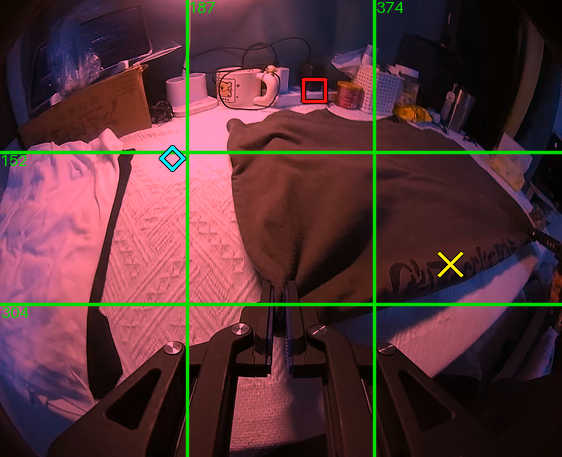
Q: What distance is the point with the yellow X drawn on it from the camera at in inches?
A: The z-distance from the camera to the point with the yellow X drawn on it is 6 in.
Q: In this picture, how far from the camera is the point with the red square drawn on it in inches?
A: Along the camera's viewing axis, the point with the red square drawn on it is 16 in out.
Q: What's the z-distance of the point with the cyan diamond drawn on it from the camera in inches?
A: The point with the cyan diamond drawn on it has a depth from the camera of 10 in.
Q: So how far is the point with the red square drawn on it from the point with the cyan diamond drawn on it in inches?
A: The real-world distance between the point with the red square drawn on it and the point with the cyan diamond drawn on it is approximately 14 in.
